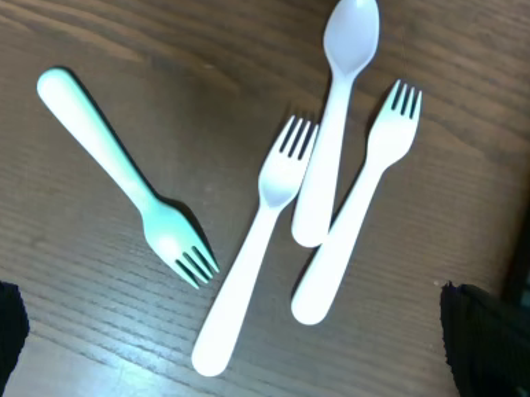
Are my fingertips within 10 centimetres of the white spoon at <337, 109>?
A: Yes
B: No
B
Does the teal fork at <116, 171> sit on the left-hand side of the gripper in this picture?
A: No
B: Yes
B
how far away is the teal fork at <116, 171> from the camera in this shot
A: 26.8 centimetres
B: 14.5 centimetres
A
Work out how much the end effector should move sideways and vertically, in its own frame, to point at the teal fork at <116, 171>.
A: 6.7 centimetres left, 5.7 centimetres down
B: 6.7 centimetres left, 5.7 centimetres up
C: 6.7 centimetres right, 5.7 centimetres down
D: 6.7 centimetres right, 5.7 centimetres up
A
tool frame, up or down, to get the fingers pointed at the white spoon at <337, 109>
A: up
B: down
B
